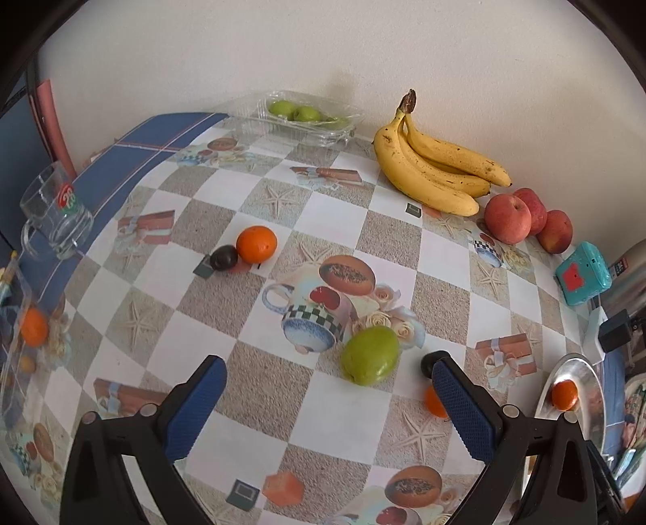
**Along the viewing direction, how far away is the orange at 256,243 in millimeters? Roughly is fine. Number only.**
204

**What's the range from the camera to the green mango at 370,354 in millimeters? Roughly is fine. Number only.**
162

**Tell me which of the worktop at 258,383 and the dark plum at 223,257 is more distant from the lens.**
dark plum

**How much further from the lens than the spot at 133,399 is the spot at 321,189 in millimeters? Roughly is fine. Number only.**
137

